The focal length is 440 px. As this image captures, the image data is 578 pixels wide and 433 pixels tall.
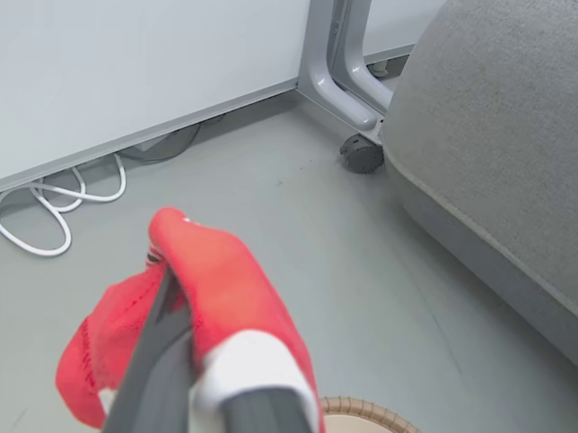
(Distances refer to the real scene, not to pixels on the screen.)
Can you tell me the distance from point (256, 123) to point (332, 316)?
386 mm

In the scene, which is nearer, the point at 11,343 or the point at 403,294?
the point at 11,343

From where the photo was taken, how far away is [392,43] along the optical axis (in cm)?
84.2

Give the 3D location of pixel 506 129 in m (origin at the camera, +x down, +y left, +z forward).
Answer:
(-0.077, -0.192, 0.423)

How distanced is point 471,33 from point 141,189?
454 millimetres

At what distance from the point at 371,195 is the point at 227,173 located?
0.219 m

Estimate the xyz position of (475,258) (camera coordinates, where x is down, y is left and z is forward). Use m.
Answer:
(0.047, -0.204, 0.520)

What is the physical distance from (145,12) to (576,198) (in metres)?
0.472

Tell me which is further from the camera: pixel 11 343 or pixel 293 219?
pixel 293 219

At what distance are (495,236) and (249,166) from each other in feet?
1.196

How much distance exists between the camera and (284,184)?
0.681 metres

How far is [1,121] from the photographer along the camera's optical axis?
46.6cm

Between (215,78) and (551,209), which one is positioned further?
(215,78)

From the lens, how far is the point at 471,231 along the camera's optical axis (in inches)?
19.52

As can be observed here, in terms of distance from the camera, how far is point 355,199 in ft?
2.219

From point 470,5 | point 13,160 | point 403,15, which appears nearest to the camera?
point 470,5

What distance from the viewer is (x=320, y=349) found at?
1.647ft

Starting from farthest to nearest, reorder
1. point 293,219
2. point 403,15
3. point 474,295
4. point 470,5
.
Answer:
point 403,15 > point 293,219 > point 474,295 > point 470,5

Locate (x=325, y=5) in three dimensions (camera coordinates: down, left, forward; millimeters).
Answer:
(-311, -53, 665)

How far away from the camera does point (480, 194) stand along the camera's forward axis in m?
0.466

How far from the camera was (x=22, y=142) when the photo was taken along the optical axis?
0.499 metres

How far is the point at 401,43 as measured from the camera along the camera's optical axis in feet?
2.809

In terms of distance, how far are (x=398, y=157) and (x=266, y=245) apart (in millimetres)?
198
